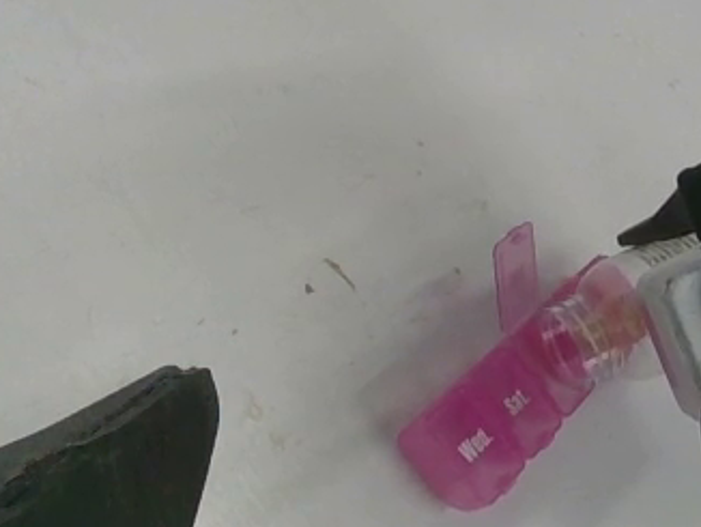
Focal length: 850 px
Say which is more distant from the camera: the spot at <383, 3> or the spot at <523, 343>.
The spot at <383, 3>.
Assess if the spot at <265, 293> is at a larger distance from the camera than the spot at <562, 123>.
No.
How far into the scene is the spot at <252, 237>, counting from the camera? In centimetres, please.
31.4 cm.
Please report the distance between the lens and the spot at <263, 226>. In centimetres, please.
31.8 cm.
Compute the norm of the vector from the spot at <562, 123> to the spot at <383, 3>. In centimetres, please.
11.2 cm.
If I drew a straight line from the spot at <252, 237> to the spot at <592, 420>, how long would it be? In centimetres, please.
16.5 cm.
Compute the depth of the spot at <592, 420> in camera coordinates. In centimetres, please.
35.5 cm.
